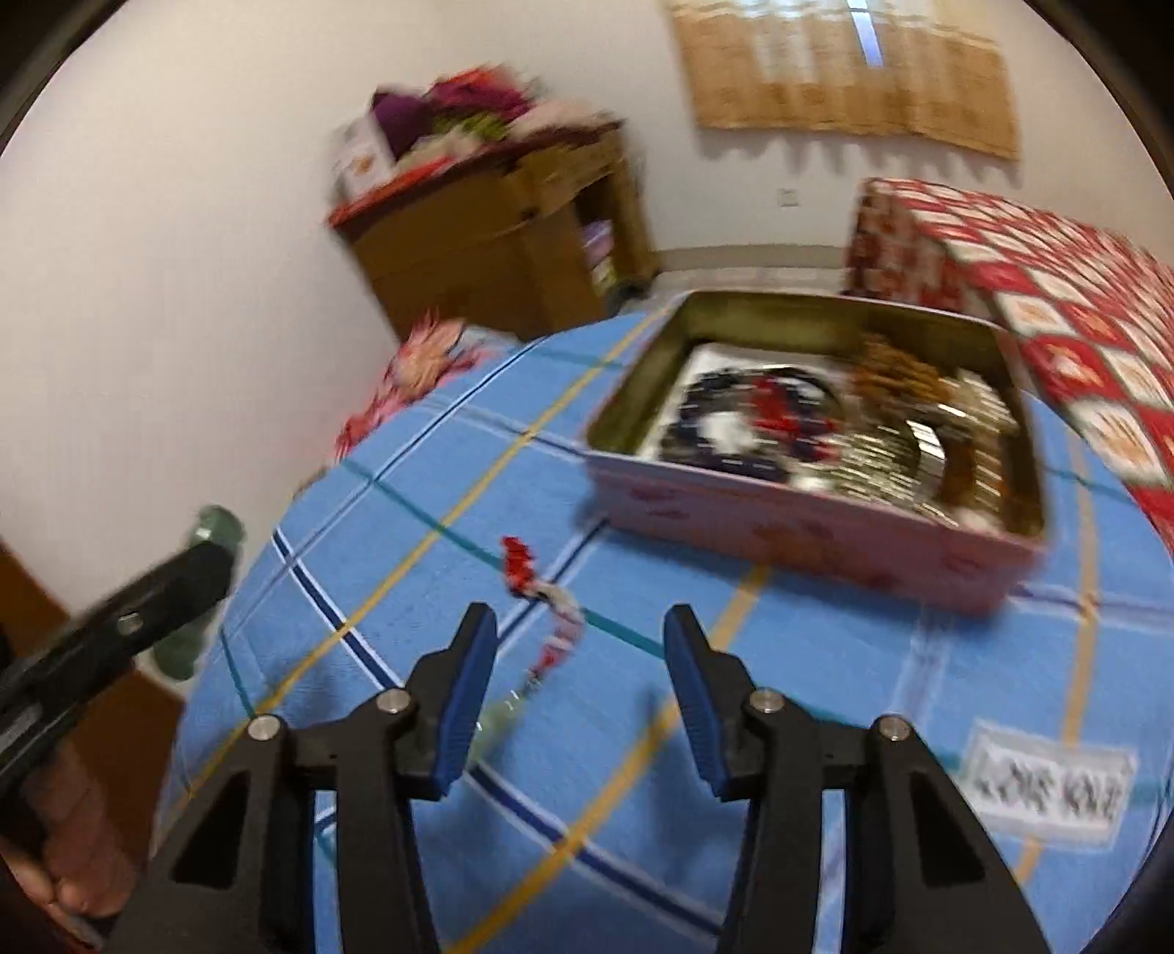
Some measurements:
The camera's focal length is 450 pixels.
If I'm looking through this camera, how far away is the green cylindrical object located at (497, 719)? Roughly 0.160 metres.
